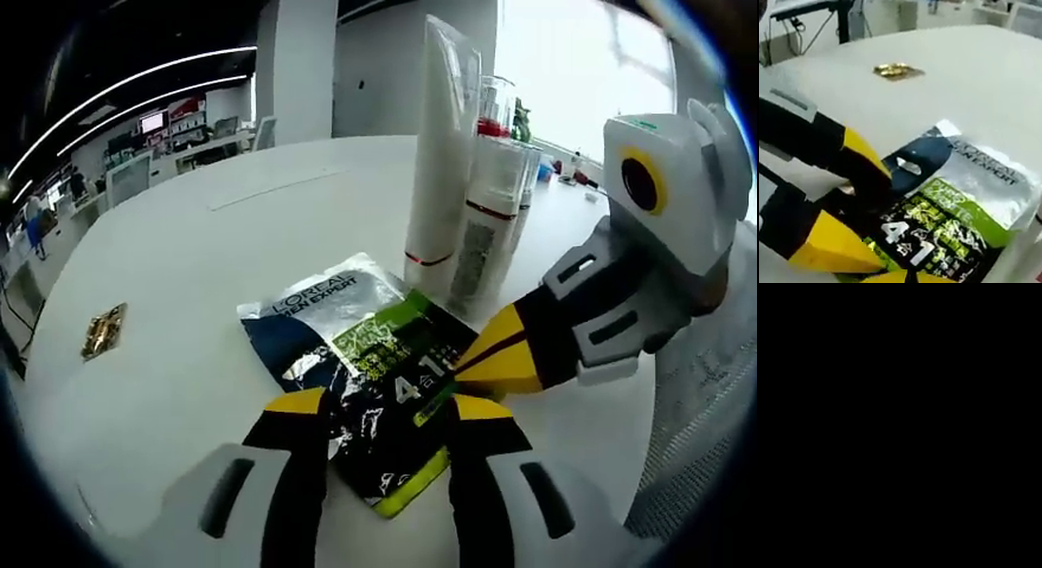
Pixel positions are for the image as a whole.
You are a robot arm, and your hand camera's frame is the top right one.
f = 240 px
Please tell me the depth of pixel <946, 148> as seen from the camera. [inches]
7.9 in

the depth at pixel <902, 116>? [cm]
25.4 cm

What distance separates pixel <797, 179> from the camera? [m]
0.179 m

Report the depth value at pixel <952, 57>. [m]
0.449 m

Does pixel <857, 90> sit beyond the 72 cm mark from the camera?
No

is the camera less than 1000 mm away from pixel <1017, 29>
No

